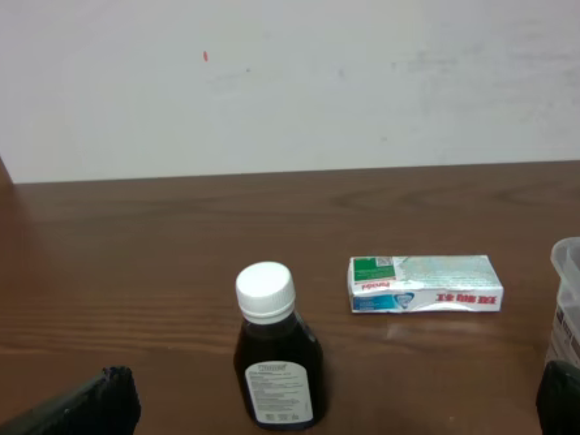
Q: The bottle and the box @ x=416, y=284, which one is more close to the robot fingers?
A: The bottle.
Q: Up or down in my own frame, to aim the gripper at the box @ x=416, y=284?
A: Down.
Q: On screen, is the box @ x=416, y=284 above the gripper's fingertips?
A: Yes.
